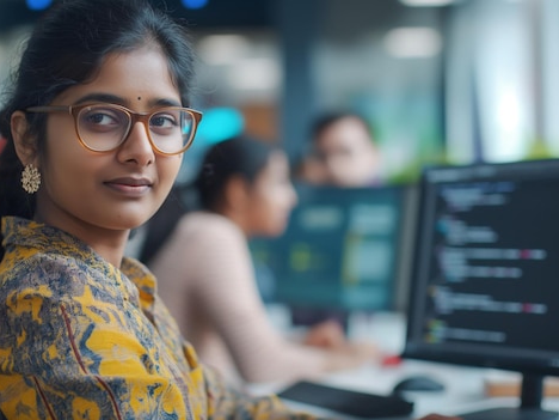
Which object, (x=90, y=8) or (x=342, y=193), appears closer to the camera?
(x=90, y=8)

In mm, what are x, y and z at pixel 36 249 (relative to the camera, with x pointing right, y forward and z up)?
(-327, 1034, -53)

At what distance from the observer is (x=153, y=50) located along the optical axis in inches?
43.8

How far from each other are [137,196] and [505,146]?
404 centimetres

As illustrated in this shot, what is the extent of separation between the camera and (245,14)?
284 inches

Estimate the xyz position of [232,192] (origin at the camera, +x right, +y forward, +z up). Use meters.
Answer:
(-0.15, 2.49, 0.06)

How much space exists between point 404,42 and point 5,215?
5.90m

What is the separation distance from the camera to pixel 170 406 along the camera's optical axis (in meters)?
0.97

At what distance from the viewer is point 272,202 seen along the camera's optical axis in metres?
2.58

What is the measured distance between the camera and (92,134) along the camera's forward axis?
1043 millimetres

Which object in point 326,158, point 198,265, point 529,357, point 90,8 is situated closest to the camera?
point 90,8

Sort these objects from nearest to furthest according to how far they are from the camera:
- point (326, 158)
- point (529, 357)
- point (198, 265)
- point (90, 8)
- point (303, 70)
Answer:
point (90, 8) < point (529, 357) < point (198, 265) < point (326, 158) < point (303, 70)

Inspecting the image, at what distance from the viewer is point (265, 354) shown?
2073 mm

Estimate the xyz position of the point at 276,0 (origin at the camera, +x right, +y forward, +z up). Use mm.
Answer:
(-26, 6739, 1836)

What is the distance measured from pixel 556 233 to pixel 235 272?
102 centimetres

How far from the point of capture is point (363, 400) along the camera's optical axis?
1.56 m

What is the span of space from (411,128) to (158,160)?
5.65 metres

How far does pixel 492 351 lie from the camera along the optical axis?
1.49 m

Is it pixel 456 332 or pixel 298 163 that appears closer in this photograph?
pixel 456 332

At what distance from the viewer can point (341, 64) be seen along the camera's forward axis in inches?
262

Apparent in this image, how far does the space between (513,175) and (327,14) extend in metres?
5.33

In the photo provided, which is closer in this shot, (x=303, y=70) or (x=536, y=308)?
(x=536, y=308)

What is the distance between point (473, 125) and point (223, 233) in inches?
161
